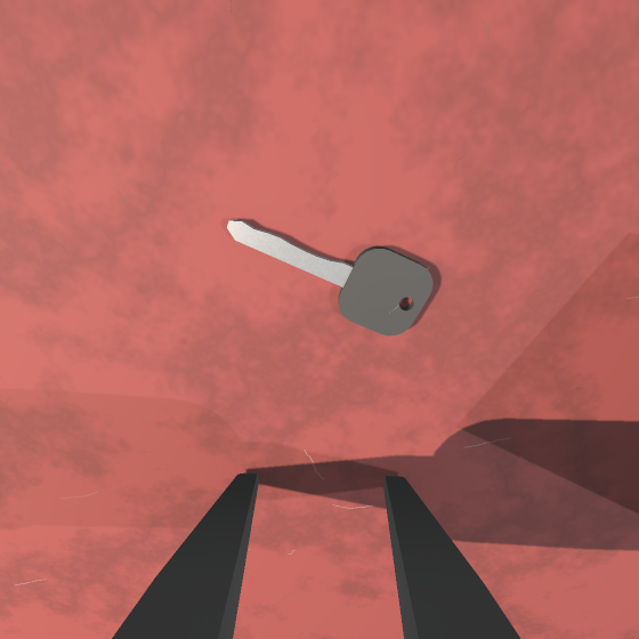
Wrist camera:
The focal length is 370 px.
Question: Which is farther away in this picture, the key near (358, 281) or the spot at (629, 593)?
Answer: the spot at (629, 593)

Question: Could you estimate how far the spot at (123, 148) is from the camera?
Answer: 8.9 cm

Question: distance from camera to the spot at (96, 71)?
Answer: 8.3 cm

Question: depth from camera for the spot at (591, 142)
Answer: 8.7 cm

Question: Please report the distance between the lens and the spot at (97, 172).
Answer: 9.2 cm

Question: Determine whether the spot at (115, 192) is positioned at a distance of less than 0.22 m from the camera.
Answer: yes

